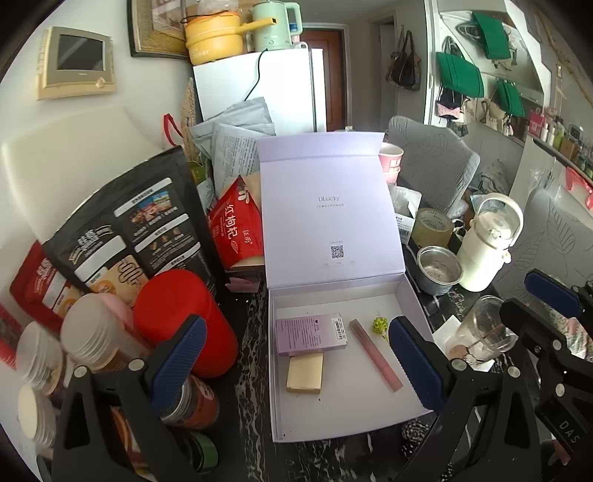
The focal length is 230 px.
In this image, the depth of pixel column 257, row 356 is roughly 31.7 cm.
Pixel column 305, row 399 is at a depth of 26.1 cm.
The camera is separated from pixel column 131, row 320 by 20.8 cm.
